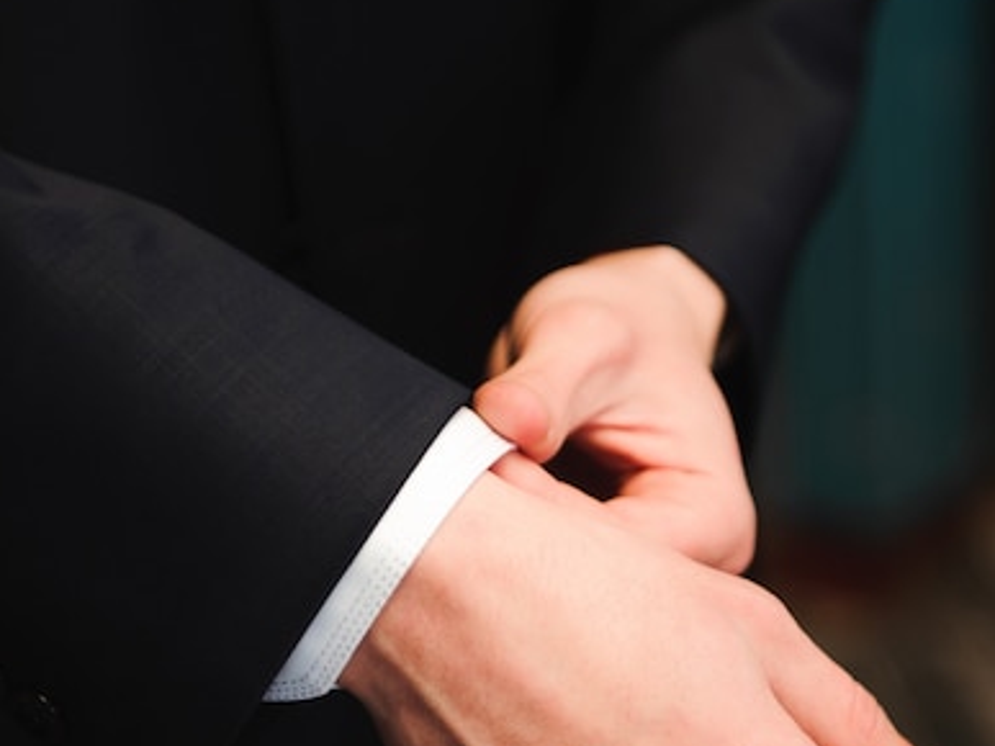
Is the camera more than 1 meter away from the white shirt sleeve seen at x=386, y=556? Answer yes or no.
no
